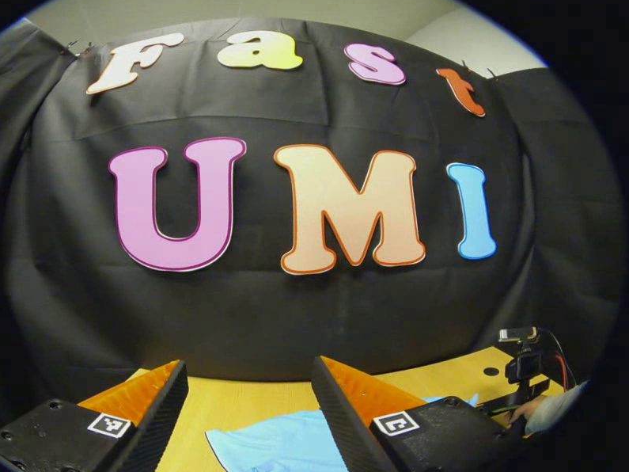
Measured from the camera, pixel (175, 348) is 45.7 cm away.
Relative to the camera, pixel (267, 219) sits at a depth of 49.2 cm.
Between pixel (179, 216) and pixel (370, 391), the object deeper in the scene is pixel (179, 216).
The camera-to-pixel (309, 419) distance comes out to 36.9 cm.
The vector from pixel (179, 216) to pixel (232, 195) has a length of 12.3 cm.
